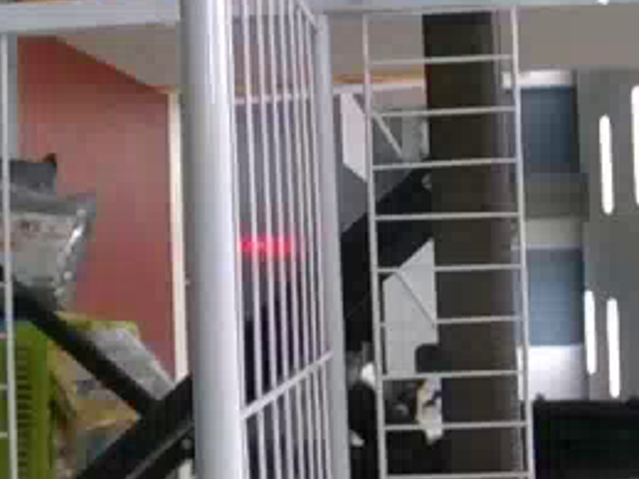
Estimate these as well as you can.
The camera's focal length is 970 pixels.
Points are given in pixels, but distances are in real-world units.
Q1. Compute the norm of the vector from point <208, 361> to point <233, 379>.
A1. 0.8 centimeters

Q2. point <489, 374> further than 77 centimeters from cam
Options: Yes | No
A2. No

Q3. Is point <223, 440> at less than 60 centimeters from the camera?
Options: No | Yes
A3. Yes

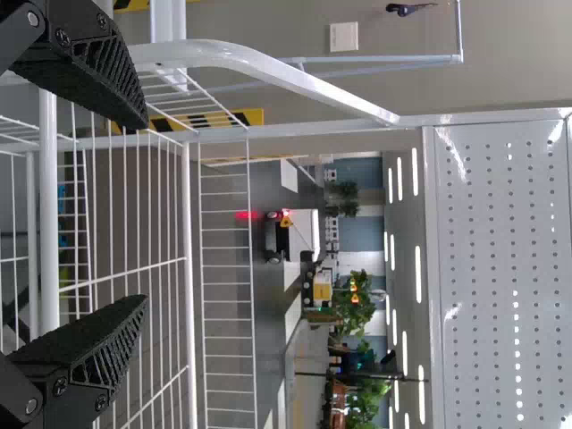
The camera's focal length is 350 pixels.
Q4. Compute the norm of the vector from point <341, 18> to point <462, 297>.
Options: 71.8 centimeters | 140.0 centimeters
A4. 140.0 centimeters

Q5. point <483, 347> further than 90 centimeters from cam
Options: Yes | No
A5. No

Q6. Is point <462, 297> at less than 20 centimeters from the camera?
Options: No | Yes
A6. No

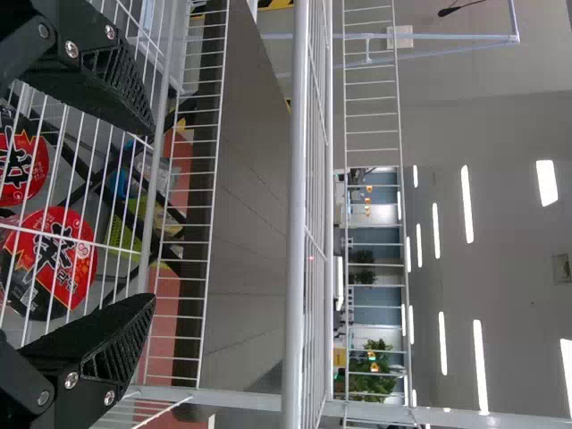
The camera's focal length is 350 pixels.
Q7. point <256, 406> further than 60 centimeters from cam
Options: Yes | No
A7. No

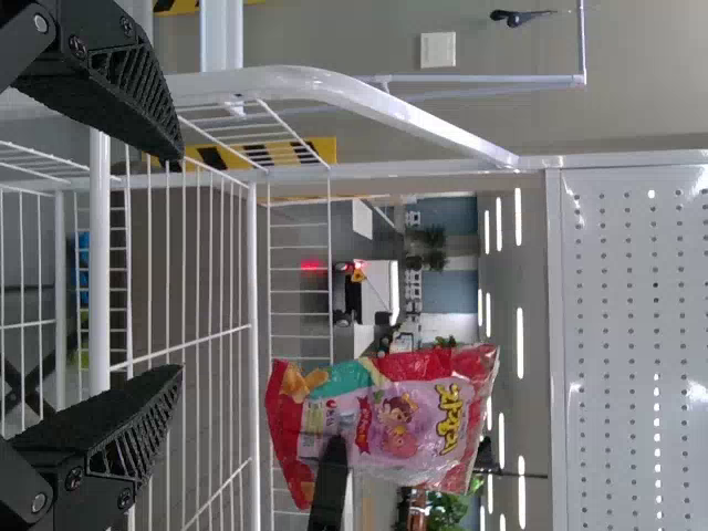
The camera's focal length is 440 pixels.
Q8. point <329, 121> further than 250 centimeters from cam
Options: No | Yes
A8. No

